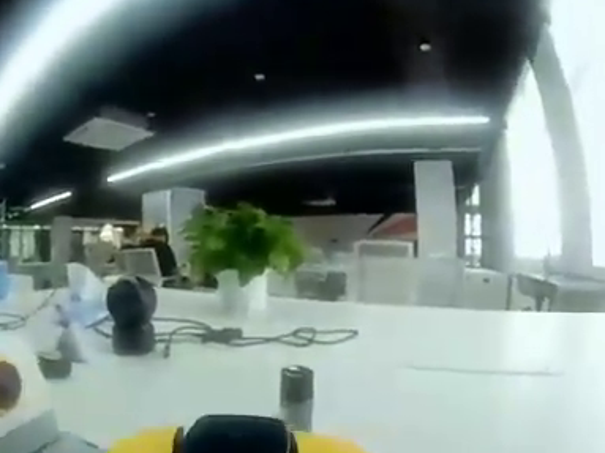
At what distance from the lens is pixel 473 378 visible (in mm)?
409

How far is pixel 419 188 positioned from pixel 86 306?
15.762ft

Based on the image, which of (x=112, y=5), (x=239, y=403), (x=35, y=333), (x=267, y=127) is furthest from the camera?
(x=267, y=127)

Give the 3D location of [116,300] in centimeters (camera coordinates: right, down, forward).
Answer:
(-31.3, 12.0, 49.1)

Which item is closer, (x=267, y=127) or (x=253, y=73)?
(x=253, y=73)

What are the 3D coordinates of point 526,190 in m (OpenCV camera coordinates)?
(2.470, -0.481, 3.055)

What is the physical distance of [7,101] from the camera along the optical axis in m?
2.222

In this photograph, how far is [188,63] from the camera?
102.36 inches

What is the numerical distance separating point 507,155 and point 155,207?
15.799 ft

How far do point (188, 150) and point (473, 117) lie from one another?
362.6 cm

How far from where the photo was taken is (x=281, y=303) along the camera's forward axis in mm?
1057

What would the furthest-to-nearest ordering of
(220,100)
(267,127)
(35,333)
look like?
(267,127), (220,100), (35,333)

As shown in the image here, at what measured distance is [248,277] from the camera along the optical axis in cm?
87.1

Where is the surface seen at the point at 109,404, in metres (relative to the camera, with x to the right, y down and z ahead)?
(-0.219, 0.203, 0.298)

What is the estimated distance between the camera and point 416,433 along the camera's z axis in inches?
10.86

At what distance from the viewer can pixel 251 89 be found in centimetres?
315.3

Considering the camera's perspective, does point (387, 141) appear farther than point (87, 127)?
Yes

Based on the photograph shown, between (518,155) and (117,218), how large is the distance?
5528 mm

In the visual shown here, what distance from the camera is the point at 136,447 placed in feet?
0.229

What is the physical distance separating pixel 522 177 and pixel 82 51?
14.635 ft

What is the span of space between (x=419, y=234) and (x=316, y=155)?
6.118 ft

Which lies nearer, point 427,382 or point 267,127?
point 427,382

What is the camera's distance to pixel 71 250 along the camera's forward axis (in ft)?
13.969
